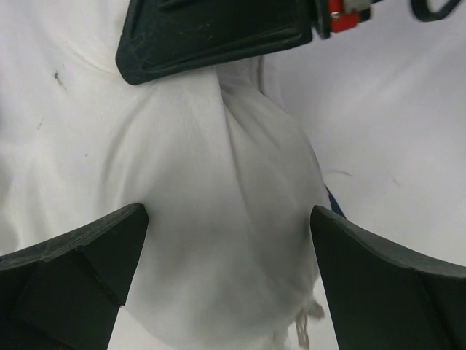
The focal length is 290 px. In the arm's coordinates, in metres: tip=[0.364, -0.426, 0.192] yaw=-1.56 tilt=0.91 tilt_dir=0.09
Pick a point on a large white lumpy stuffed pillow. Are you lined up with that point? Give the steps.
Large white lumpy stuffed pillow: pixel (201, 146)
Going straight down, the gripper lands at: (227, 208)
Gap right in the picture ~ -0.011 m
Gap up in the picture ~ 0.031 m
Picture right, in the arm's axes = (cos(yaw), sin(yaw)) = (cos(-1.56), sin(-1.56)) = (0.011, -1.000)
Picture up, in the arm's axes = (-sin(yaw), cos(yaw)) = (1.000, 0.011)
Move = gap right * picture right + gap up * picture up = -0.011 * (0.011, -1.000) + 0.031 * (1.000, 0.011) = (0.031, 0.011) m
Target = tip + move = (0.364, -0.426) + (0.031, 0.011) = (0.395, -0.415) m
Distance to move = sqrt(0.031**2 + 0.011**2) = 0.033 m
Lined up (within 0.02 m)? 0.033 >= 0.02, so no
